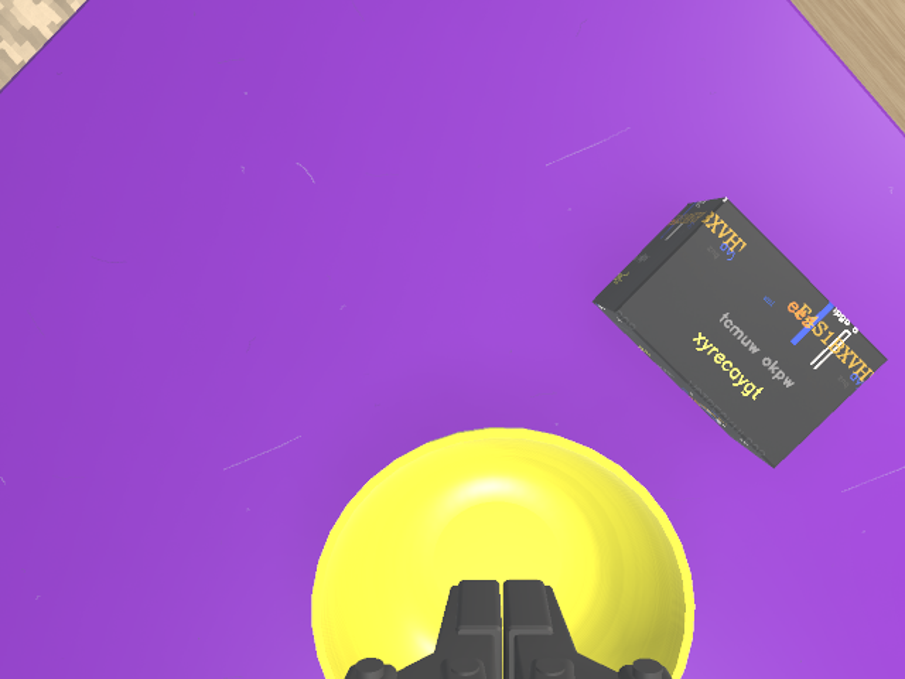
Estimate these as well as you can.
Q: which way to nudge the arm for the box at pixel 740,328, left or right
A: right
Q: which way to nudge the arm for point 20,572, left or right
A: left
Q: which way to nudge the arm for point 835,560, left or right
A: right
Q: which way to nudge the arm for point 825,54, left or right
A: right
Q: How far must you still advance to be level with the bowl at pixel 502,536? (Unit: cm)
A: 14 cm
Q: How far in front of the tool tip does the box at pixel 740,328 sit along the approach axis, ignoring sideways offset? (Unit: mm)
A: 105 mm
